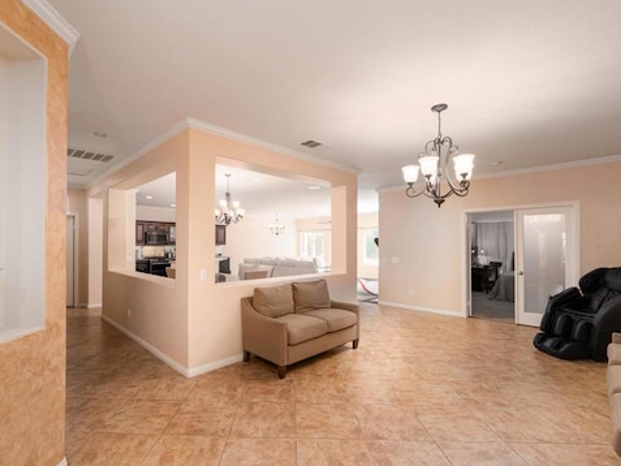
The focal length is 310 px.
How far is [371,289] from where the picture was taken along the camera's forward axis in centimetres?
987

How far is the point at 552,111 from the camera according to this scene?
3.25 metres

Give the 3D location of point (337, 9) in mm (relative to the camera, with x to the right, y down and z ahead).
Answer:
(133, -1206, 1765)

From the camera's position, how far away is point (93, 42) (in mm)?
1904

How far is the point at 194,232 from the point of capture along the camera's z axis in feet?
10.1

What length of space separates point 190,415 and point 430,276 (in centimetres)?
523

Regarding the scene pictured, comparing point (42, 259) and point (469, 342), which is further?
point (469, 342)

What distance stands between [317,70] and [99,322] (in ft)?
17.2

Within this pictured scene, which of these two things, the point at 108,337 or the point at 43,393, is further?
the point at 108,337

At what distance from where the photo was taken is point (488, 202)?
19.1ft

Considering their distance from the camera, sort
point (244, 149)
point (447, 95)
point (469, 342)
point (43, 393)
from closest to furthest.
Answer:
point (43, 393), point (447, 95), point (244, 149), point (469, 342)

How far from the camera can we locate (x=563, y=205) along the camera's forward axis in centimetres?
524

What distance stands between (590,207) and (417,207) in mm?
2495

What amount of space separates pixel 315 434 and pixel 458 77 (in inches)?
111

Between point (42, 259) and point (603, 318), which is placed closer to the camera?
point (42, 259)

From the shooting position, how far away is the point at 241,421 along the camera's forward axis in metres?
2.30

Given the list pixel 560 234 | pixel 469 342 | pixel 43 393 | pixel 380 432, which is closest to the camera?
pixel 43 393

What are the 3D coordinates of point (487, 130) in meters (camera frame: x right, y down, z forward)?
(1.91, -1.11, 3.71)

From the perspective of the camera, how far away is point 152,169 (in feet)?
12.3

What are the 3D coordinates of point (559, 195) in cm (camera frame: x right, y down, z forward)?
(378, -55, 527)

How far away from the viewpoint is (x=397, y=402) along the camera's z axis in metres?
2.72

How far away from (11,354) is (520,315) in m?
6.52

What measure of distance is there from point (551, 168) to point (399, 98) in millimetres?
3876
